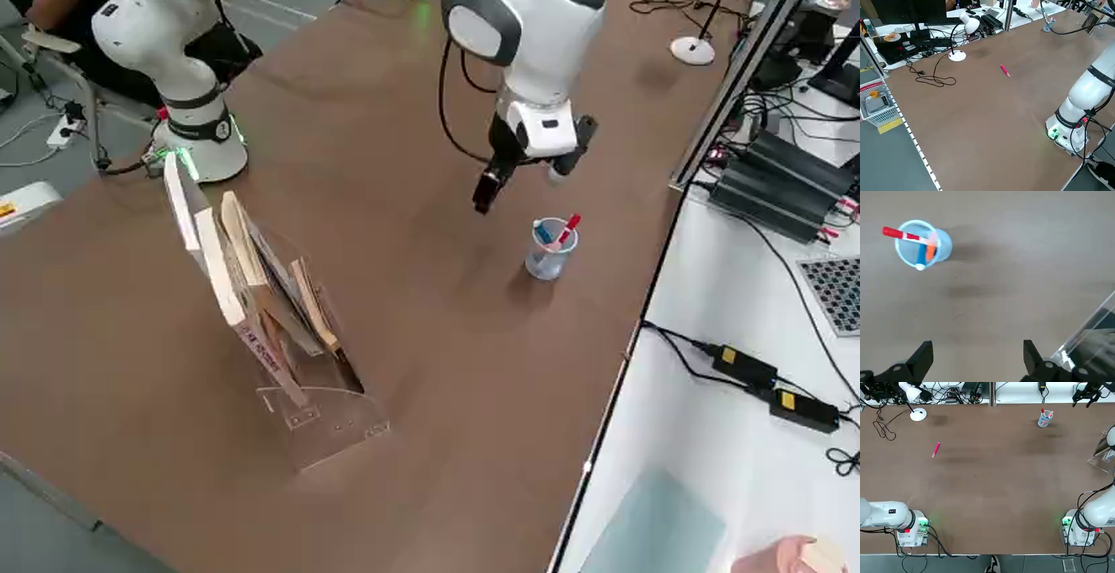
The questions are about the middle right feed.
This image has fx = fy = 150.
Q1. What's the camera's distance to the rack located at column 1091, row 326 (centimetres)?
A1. 40.1

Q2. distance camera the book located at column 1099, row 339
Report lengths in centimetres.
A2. 37.1

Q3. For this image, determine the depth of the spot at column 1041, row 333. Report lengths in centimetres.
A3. 43.2

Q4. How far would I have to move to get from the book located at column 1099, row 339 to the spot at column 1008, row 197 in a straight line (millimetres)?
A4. 401

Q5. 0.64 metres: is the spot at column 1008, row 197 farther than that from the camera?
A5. No.

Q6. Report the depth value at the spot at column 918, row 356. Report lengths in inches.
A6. 4.5

